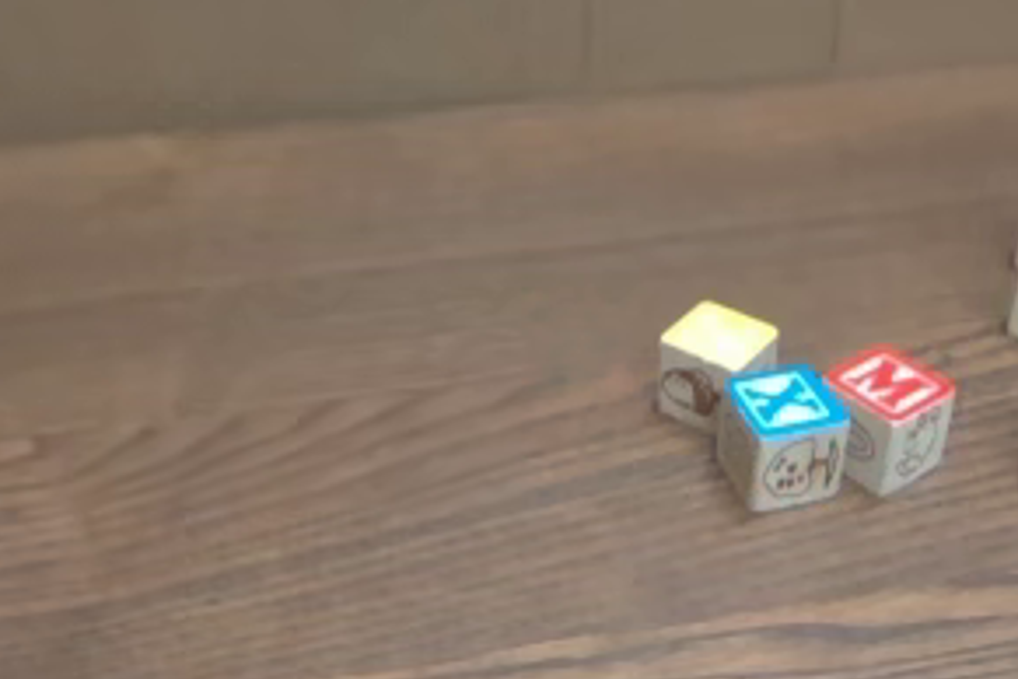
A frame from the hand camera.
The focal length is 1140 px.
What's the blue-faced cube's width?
3.9 cm
